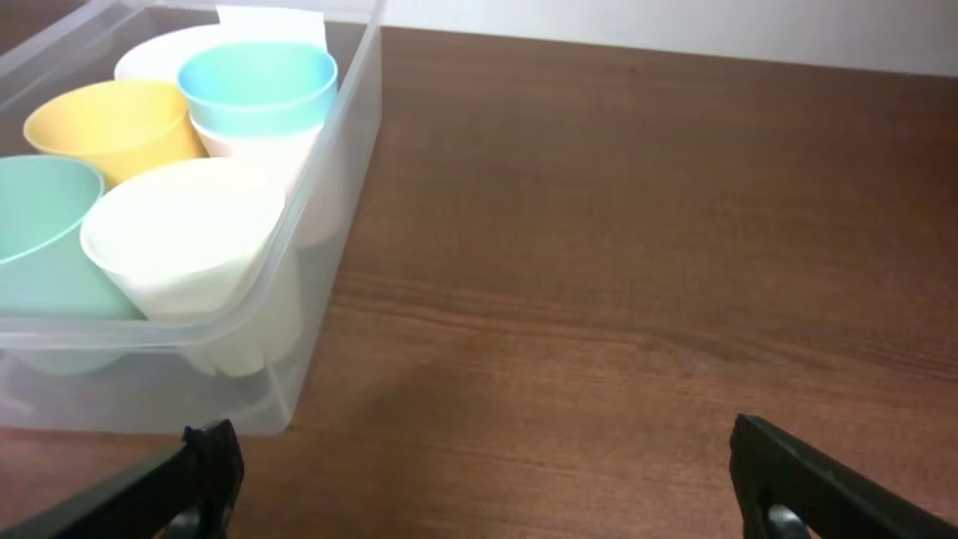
EE-frame delta to the teal bowl @ (258,84)	left by 0.121 m / up by 0.053 m / forward by 0.211 m
in-plane offset from the gripper's centerline to the yellow bowl @ (114,125)	left by 0.204 m / up by 0.032 m
the container @ (138,388) L-R distance from jaws	left by 0.137 m
forward gap from the gripper tips along the approach axis to the yellow bowl @ (114,125)	0.206 m
